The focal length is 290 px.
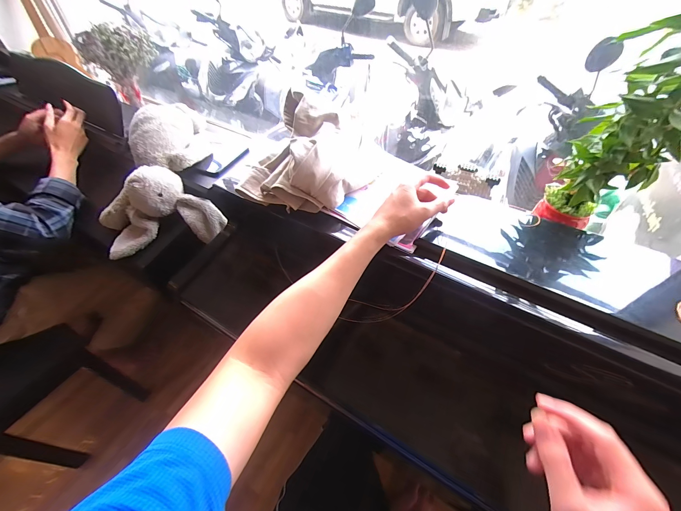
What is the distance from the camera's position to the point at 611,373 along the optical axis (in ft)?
1.172

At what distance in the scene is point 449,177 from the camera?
62.3cm

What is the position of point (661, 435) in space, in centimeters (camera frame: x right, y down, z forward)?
(71.9, 40.2, 64.2)

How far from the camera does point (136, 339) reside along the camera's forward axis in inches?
50.42

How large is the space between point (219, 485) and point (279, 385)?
0.361 ft

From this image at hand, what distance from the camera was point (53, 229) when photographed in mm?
750

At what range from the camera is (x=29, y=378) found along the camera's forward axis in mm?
899

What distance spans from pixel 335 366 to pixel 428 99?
1238mm

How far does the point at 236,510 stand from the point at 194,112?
133.8cm

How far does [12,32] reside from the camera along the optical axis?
1.587 m

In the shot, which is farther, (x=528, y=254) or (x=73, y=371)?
(x=73, y=371)

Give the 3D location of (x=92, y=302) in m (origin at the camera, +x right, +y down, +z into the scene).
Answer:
(-0.873, 0.166, 1.008)

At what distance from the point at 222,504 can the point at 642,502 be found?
31.2 cm

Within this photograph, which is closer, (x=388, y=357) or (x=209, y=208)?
(x=388, y=357)

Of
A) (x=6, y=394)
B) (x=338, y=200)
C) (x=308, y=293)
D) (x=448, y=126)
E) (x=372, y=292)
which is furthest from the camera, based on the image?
(x=448, y=126)

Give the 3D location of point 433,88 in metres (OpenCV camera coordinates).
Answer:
(0.404, -0.729, 1.251)

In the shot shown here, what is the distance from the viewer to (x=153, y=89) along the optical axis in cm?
129.3

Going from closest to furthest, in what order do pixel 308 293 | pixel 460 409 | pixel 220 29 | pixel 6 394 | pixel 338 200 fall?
1. pixel 308 293
2. pixel 338 200
3. pixel 460 409
4. pixel 6 394
5. pixel 220 29

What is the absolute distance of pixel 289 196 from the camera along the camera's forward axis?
1.601 ft

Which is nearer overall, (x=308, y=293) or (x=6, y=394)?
(x=308, y=293)

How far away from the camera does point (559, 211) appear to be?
55.3cm

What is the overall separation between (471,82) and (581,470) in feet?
5.046

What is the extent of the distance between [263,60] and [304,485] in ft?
8.490
